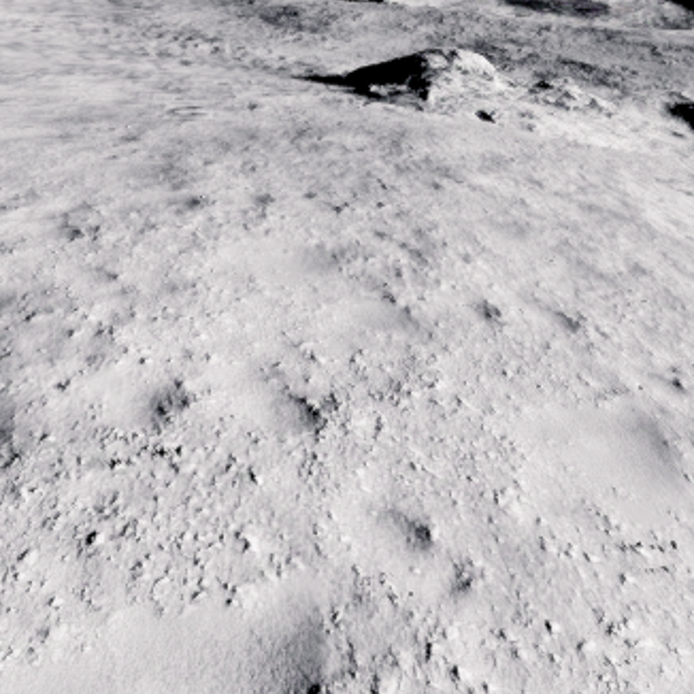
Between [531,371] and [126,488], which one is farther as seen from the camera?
[531,371]

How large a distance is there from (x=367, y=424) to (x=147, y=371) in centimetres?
179

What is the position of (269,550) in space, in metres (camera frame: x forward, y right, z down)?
(4.02, -0.47, 1.19)

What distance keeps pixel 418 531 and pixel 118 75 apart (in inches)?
882

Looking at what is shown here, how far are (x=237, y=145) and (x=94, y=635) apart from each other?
11.8m

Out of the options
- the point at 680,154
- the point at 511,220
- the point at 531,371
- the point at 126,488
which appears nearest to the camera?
the point at 126,488

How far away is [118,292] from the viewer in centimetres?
641

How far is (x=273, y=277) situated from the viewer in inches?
293

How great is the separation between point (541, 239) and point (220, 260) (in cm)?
572

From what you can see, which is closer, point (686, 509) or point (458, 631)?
point (458, 631)

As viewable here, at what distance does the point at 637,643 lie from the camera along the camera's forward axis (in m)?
3.98

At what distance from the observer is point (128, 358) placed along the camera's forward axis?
214 inches

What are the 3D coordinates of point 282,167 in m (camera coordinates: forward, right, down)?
(12.45, -1.23, -3.33)

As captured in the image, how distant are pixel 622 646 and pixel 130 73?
24.9 meters

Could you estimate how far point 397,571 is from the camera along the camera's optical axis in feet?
13.5

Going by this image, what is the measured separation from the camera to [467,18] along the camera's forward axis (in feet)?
231

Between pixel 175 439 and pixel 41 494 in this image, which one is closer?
pixel 41 494

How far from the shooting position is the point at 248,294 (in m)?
6.92

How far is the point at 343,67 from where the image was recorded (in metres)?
42.6

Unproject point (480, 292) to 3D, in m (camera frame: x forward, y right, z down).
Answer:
(8.34, 1.58, -0.67)

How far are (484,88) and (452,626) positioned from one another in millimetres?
30534

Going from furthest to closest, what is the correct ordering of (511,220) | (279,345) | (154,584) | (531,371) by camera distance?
(511,220)
(531,371)
(279,345)
(154,584)

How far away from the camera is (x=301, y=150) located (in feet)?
46.9
